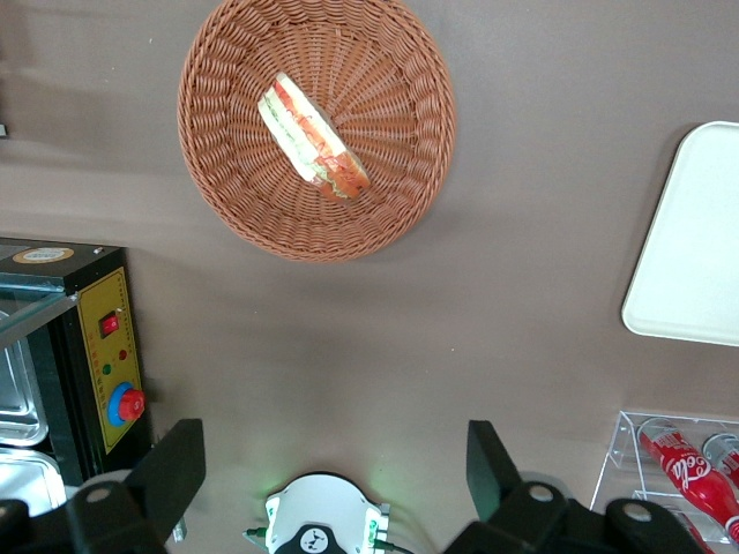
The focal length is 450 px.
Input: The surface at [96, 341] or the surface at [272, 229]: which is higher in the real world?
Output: The surface at [96, 341]
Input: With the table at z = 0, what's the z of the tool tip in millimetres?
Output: 416 millimetres
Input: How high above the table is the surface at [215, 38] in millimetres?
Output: 46 millimetres
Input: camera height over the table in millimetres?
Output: 548 millimetres
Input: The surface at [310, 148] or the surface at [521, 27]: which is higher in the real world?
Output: The surface at [310, 148]
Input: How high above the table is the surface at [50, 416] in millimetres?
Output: 129 millimetres
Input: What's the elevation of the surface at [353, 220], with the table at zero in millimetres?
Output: 15 millimetres
